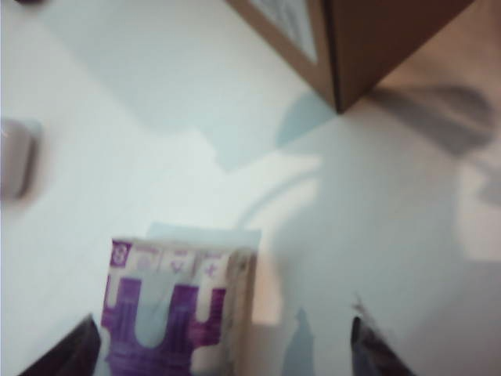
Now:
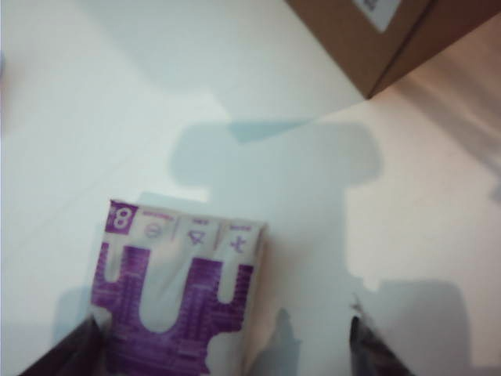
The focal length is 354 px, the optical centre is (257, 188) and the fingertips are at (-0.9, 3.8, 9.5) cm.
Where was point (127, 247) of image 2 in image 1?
[123, 279]
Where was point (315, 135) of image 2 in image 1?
[293, 154]
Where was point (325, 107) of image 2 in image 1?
[301, 127]
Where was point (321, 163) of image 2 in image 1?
[301, 180]
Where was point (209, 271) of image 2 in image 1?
[188, 295]
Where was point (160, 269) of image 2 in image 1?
[150, 295]
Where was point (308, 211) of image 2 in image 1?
[292, 226]
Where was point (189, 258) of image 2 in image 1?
[172, 285]
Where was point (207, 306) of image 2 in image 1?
[188, 325]
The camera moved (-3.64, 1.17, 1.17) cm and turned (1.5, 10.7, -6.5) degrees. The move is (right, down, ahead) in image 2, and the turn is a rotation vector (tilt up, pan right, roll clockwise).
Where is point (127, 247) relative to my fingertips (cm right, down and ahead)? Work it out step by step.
Match in image 1: (123, 279)
Lens distortion: small
With the camera's turn undone = (123, 279) rotated by (-1.5, -10.7, 6.5) degrees = (28, 277)
Parallax in x = 28 - 127 = -99 px
Pixels from centre = 28 - 257 = -229 px
Depth = (focal length * move right - pixels from centre * move ahead) / parallax = (354 * (-3.64) - (-229) * 1.17) / (-99) = (-1288.56 - (-267.93)) / (-99) = -1020.63 / (-99) = 10.3 cm
Right of the camera = (x - centre x) * depth / focal length = (127 - 257) * 10.3 / 354 = -3.8 cm
Down from the camera = (y - centre y) * depth / focal length = (247 - 188) * 10.3 / 354 = 1.7 cm
From the fingertips = (right, down, depth) - fingertips = (-3.8, 1.7, 10.3) - (-0.9, 3.8, 9.5) = (-2.9, -2.1, 0.8) cm
Between the fingers? no
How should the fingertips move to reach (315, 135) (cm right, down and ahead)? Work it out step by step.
Match in image 1: (293, 154)
Lens distortion: small
With the camera's turn undone = (293, 154) rotated by (-1.5, -10.7, 6.5) degrees = (230, 164)
Parallax in x = 230 - 315 = -85 px
Pixels from centre = 230 - 257 = -27 px
Depth = (focal length * move right - pixels from centre * move ahead) / parallax = (354 * (-3.64) - (-27) * 1.17) / (-85) = (-1288.56 - (-31.59)) / (-85) = -1256.97 / (-85) = 14.8 cm
Right of the camera = (x - centre x) * depth / focal length = (315 - 257) * 14.8 / 354 = 2.4 cm
Down from the camera = (y - centre y) * depth / focal length = (135 - 188) * 14.8 / 354 = -2.2 cm
From the fingertips = (right, down, depth) - fingertips = (2.4, -2.2, 14.8) - (-0.9, 3.8, 9.5) = (3.3, -6.0, 5.3) cm
Between the fingers? no
